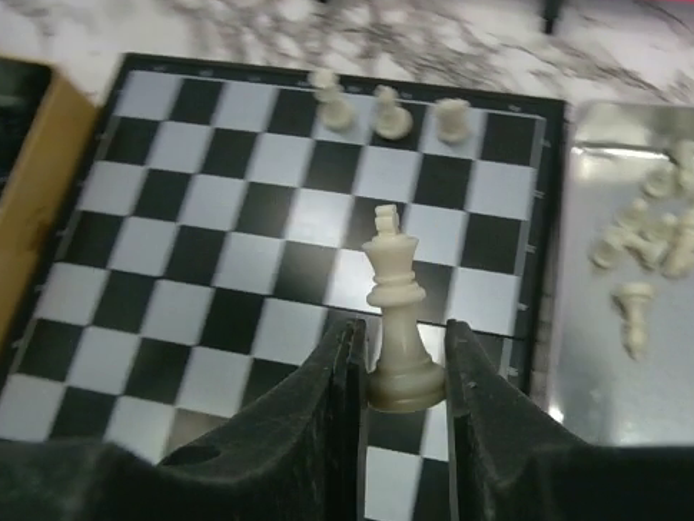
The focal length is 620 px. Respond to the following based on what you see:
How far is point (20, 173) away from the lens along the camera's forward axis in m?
0.35

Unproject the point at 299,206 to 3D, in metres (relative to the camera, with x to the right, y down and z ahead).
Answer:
(-0.025, -0.030, 0.351)

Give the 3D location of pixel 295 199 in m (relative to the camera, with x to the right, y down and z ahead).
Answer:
(-0.028, -0.034, 0.353)

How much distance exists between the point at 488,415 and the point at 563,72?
0.33 metres

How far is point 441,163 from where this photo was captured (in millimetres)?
342

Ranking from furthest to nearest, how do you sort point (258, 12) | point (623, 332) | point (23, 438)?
point (258, 12), point (23, 438), point (623, 332)

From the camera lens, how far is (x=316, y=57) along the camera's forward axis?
1.326 feet

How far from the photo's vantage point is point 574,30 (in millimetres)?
373

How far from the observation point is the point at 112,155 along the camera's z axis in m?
0.39

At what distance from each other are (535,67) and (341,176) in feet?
0.46

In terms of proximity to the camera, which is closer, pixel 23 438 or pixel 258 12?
pixel 23 438

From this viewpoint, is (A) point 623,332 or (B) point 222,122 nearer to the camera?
(A) point 623,332

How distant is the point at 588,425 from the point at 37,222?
318 mm

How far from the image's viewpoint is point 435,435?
294 millimetres

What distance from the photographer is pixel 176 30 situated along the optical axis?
435 millimetres

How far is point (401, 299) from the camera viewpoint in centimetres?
13.9

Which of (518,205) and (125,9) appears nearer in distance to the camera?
(518,205)

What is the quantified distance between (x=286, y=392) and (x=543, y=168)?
0.27 m

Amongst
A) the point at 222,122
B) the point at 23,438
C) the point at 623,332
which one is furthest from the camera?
the point at 222,122

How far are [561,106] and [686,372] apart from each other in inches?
6.26

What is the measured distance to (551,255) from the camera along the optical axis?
12.31 inches

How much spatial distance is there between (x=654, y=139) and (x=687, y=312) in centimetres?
9.7

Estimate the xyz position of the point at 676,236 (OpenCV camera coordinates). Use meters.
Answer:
(0.173, -0.012, 0.306)
